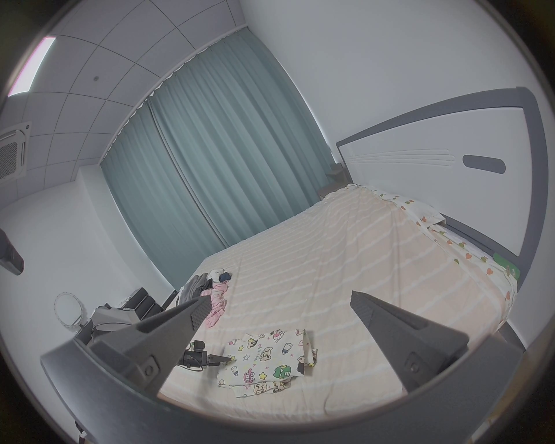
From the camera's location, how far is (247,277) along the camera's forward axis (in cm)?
91.1

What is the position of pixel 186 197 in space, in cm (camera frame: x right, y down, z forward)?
(-119.7, -32.3, 178.6)

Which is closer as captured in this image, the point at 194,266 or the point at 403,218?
the point at 403,218

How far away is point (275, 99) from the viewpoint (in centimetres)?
140.6

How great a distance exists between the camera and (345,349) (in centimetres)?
30.2

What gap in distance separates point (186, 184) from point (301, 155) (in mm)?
1497

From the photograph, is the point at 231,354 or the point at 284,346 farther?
the point at 231,354

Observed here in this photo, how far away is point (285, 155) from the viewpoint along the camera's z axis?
1.625m

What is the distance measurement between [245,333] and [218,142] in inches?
71.77

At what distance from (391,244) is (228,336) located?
29.52 inches

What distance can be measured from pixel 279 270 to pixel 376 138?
3.036 feet

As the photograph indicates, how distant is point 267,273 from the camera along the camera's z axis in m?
0.843

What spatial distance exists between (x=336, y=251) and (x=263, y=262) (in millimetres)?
516

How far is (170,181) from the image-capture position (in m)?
1.718

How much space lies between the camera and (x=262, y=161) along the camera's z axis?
1.625 meters

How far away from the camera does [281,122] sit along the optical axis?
150.3 cm

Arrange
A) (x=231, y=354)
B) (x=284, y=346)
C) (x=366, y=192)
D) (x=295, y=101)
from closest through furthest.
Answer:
(x=284, y=346), (x=231, y=354), (x=366, y=192), (x=295, y=101)

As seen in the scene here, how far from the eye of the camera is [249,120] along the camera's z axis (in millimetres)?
1475

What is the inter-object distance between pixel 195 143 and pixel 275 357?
6.836ft

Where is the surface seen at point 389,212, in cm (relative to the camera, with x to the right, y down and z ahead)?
(47.8, -4.2, 54.4)

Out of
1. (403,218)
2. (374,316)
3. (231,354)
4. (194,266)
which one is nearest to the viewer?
(374,316)

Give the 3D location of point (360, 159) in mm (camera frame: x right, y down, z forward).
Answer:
(618, -466, 969)

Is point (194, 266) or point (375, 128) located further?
point (194, 266)
